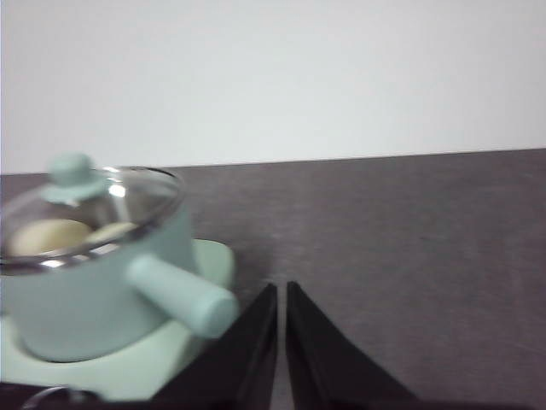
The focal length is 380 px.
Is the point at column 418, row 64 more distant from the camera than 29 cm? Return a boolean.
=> true
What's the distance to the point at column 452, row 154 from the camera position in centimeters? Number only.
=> 70.1
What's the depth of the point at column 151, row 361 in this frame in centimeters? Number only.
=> 27.4
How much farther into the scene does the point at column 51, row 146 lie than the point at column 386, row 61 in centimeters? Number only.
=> 19.0
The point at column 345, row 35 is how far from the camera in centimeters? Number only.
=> 64.9
